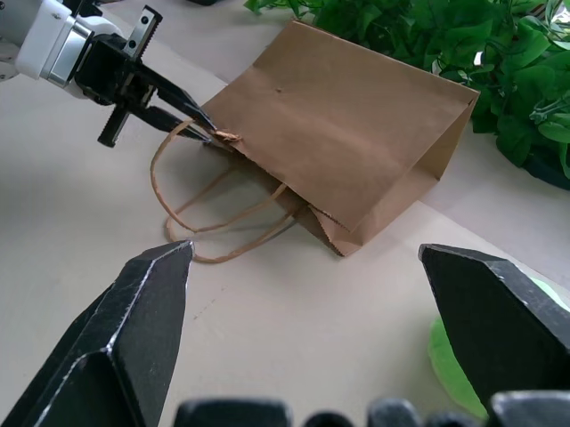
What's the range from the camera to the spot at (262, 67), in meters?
0.35 m.
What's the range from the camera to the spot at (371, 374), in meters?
0.20 m.
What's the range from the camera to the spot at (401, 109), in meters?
0.28 m.
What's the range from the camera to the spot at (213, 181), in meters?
0.31 m.
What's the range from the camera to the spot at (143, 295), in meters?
0.07 m.
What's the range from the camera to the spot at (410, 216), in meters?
0.28 m.
